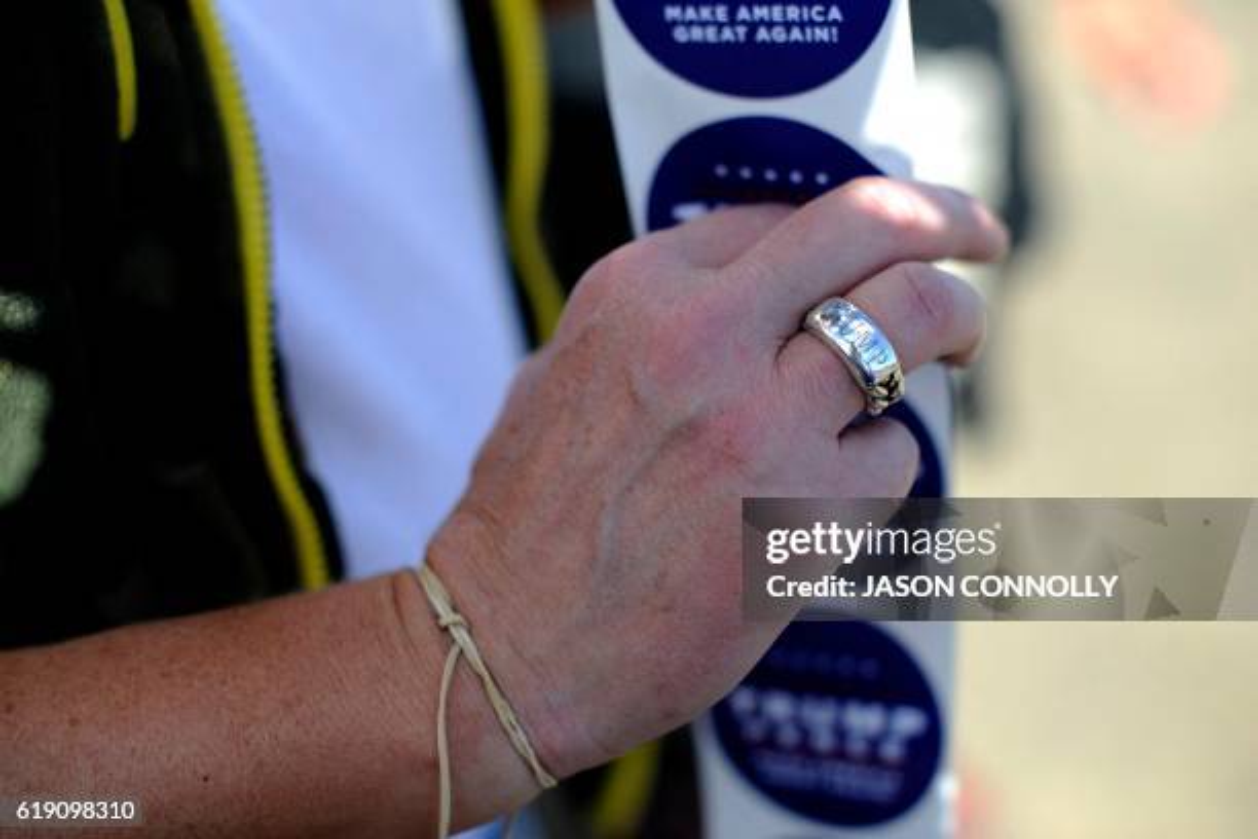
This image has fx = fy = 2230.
Input: Report the depth value at the spot at 278,506. Report lengths in m.
Output: 0.489m
Input: Which is the closer of the two, the spot at 52,175 or the spot at 391,175?
Output: The spot at 52,175
Input: Could you work out the distance between the silver ring at pixel 860,352 and the spot at 391,175 in m?
Output: 0.149m
Input: What's the distance to the silver ring at pixel 860,352 from the camera position in m?
Output: 0.411m
Input: What is the distance between the camera and the blue circular sticker at pixel 749,167 in m?
Output: 0.450m
